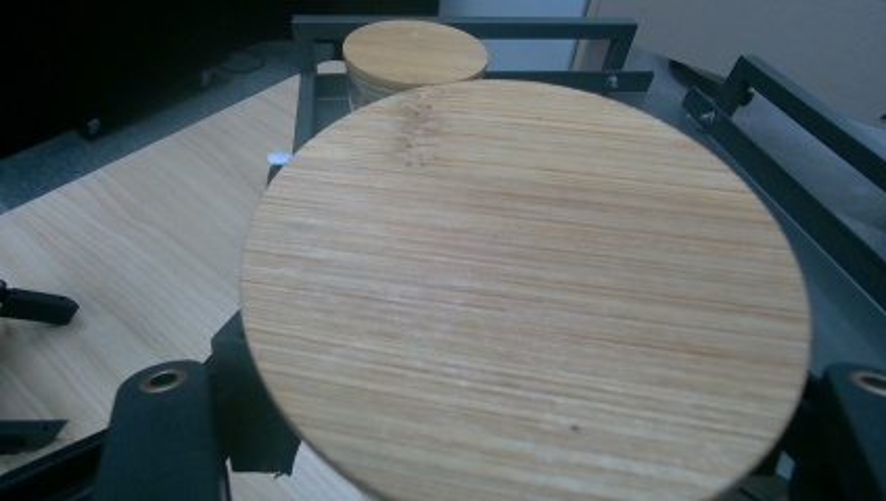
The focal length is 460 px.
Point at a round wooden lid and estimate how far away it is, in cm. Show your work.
Pixel: (404, 55)
Edge pixels: (343, 55), (485, 55)
Span in the image = 485 − 343 = 142 px
True span ≈ 5.8 cm
Depth = focal length × true span / span in the image = 460 × 5.8 / 142 = 18.8 cm
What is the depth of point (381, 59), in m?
0.184
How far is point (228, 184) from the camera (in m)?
0.425
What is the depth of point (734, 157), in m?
0.283
